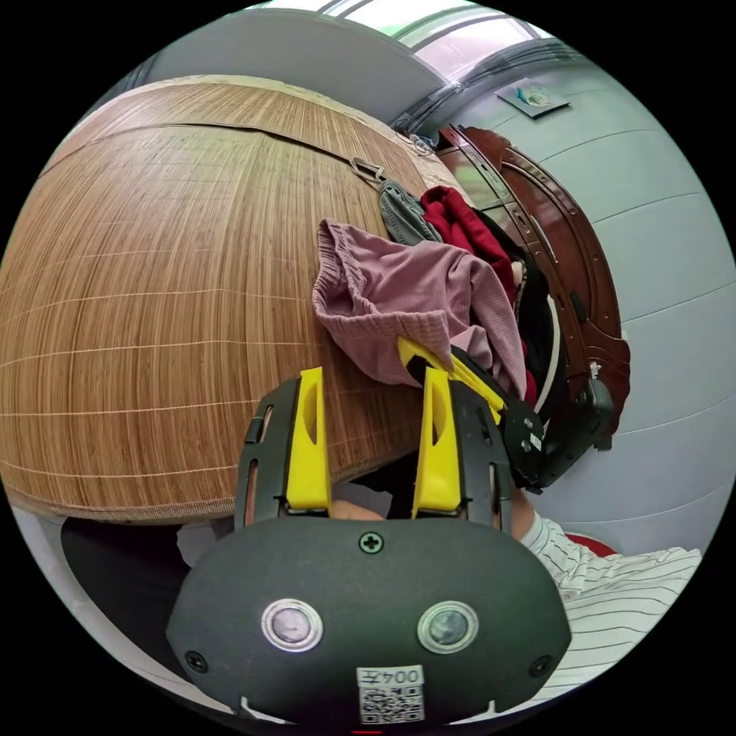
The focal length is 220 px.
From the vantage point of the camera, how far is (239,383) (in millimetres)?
293

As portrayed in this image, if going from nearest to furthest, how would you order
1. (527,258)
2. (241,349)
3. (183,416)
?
(183,416)
(241,349)
(527,258)

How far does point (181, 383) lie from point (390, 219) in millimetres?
711

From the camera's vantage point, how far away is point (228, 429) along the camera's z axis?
267mm

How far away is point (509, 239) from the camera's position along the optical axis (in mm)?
595

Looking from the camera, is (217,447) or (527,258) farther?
(527,258)

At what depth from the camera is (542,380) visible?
648 mm

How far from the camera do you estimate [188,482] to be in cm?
21.0

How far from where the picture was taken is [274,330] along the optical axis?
34.4 cm

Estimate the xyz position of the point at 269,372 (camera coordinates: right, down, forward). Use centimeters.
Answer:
(-16.2, -0.4, 32.7)

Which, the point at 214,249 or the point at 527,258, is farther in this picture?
the point at 527,258

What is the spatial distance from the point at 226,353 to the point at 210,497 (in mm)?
214

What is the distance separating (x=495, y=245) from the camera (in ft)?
1.796

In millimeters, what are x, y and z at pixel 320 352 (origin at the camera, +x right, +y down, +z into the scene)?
(-91, -42, 392)

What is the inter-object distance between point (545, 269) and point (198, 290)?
1.750 metres

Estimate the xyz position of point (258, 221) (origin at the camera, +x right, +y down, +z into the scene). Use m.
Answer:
(-0.234, -0.323, 0.350)

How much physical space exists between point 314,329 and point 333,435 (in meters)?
0.198

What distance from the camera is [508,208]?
1129mm

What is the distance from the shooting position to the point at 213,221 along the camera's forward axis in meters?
0.289

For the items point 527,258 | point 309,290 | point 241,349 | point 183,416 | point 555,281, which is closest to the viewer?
point 183,416

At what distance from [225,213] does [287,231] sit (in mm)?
141

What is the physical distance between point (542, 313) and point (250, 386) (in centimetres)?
88.9
